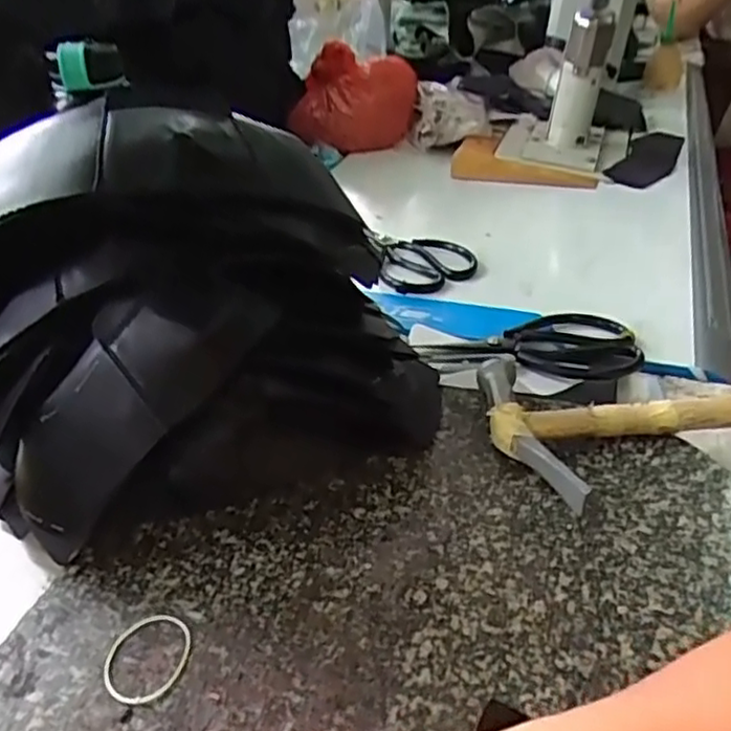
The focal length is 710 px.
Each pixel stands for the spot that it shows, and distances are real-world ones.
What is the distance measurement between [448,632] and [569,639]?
0.062 metres

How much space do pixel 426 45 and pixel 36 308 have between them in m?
0.937

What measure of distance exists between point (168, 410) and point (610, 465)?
0.288m

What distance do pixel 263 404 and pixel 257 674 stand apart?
157mm

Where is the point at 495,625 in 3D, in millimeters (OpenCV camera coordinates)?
(70, 139, 381)

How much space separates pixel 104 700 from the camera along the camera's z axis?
1.165ft

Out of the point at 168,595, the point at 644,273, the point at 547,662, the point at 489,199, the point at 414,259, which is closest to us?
the point at 547,662

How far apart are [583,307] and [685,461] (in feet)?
2.233

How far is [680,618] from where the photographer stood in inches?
14.91

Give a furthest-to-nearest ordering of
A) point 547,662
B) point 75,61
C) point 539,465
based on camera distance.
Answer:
point 75,61 → point 539,465 → point 547,662

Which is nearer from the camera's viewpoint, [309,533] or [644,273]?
[309,533]

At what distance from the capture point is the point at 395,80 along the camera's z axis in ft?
3.405

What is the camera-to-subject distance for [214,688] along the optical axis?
359 mm

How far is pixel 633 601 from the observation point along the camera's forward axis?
390 mm

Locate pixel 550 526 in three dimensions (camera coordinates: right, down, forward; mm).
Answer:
(113, 98, 436)

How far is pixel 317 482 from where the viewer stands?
0.475m

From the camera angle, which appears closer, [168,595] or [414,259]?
[168,595]

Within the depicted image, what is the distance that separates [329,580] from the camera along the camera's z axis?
41.0cm

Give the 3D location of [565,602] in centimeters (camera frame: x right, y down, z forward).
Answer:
(10.9, 13.0, 39.0)

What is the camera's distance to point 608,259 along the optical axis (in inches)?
39.54

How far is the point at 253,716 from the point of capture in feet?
1.133

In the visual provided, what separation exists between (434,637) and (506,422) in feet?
0.506
